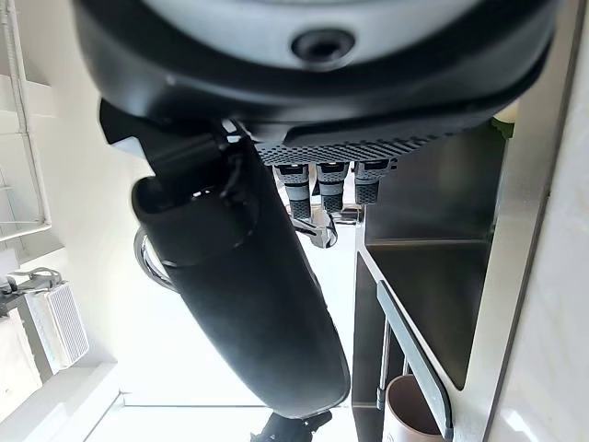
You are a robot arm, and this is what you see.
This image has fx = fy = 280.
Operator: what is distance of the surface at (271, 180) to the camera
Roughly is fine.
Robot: 70 mm
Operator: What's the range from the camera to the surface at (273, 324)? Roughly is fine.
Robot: 73 mm
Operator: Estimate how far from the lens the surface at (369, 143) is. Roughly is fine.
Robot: 73 mm
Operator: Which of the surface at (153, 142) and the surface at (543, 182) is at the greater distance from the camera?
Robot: the surface at (543, 182)
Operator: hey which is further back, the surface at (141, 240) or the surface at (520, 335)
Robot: the surface at (141, 240)
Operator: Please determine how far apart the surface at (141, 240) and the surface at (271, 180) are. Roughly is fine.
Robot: 530 mm
